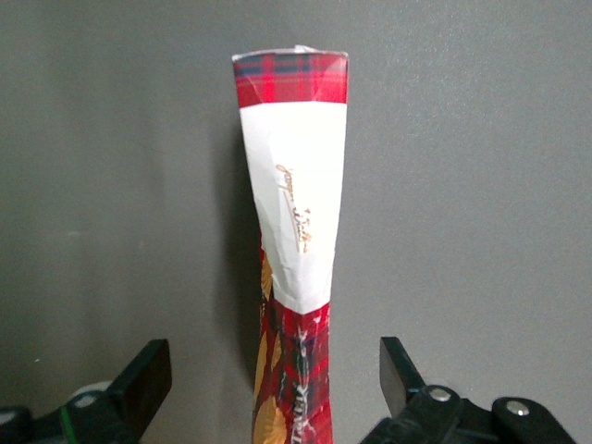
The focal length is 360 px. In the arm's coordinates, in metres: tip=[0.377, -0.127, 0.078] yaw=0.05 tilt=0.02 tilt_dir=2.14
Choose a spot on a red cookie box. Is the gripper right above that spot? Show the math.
Red cookie box: pixel (293, 231)
Going straight down, the gripper lands at: (272, 341)
Error right in the image ≈ 0.011 m
Error up in the image ≈ 0.056 m
Image right, in the arm's axes = (cos(yaw), sin(yaw)) = (cos(0.05), sin(0.05)) = (0.999, 0.050)
Image up, in the arm's axes = (-sin(yaw), cos(yaw)) = (-0.050, 0.999)
Move = error right × image right + error up × image up = 0.011 × (0.999, 0.050) + 0.056 × (-0.050, 0.999) = (0.008, 0.056) m
Target = tip + move = (0.377, -0.127) + (0.008, 0.056) = (0.385, -0.071) m
Distance to move = √(0.008² + 0.056²) = 0.057 m
Lined up (within 0.02 m)? 0.057 ≥ 0.02, so no
